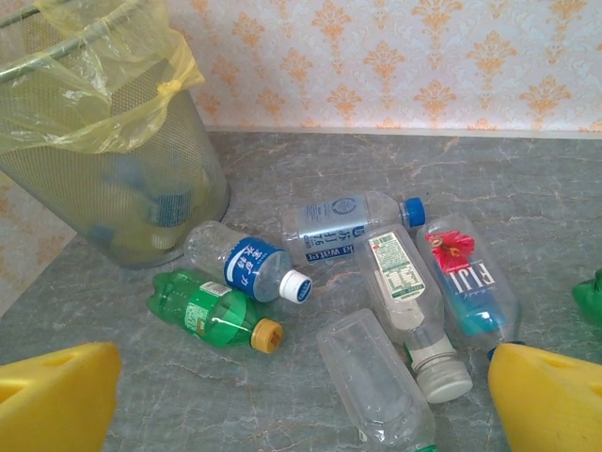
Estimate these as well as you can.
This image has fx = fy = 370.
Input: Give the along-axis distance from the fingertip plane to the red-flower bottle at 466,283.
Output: ~7.8 in
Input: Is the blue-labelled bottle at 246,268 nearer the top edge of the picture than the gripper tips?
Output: yes
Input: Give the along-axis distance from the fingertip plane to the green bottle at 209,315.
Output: ~8.4 in
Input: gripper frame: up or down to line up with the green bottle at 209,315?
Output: down
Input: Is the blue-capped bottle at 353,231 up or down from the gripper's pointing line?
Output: down
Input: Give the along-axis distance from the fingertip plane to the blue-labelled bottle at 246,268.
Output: ~10.0 in
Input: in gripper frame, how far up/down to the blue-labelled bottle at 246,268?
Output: 5.4 in down
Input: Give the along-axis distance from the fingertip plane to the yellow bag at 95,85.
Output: ~10.5 in
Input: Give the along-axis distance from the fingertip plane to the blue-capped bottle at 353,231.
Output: ~11.2 in
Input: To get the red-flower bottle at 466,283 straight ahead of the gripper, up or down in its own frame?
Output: down
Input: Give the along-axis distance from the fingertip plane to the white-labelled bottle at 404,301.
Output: ~7.4 in
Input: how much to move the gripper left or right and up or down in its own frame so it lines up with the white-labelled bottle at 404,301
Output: 3.4 in right / 5.1 in down
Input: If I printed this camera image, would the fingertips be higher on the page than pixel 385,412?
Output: yes
